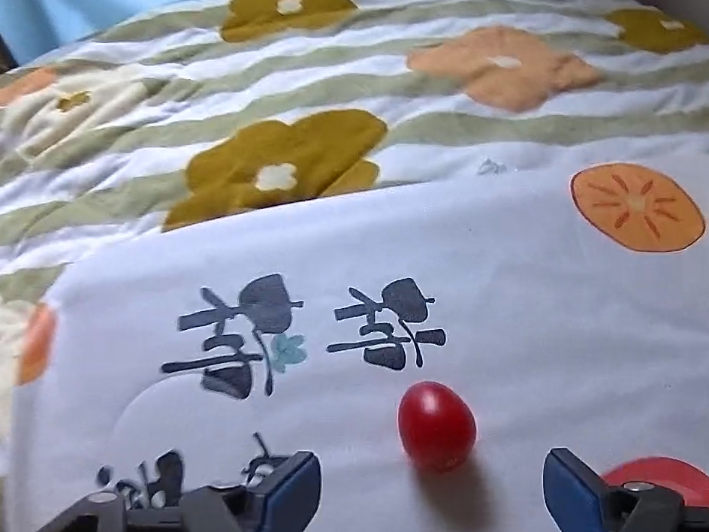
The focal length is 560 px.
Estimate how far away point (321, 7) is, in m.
0.925
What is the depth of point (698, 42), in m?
0.870
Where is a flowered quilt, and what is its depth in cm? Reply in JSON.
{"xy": [324, 87], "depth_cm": 72.4}
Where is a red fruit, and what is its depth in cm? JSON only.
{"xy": [436, 426], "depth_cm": 20.3}
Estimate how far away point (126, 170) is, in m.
0.656
